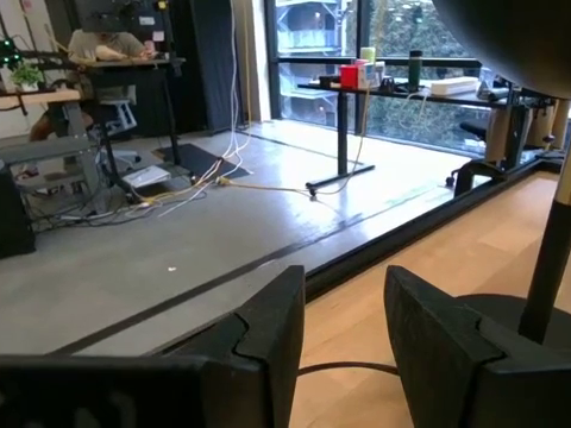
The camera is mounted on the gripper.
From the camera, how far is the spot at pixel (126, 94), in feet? That's 9.7 feet.
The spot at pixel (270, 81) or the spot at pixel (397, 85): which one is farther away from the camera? Farther: the spot at pixel (270, 81)
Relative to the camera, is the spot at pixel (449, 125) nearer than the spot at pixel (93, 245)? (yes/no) no
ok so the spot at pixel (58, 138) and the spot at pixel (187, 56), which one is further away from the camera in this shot The spot at pixel (187, 56) is further away.
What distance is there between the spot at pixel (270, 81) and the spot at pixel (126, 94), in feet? About 8.4 feet, straight-line.
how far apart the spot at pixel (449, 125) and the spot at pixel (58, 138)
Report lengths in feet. They're about 10.2 feet apart.
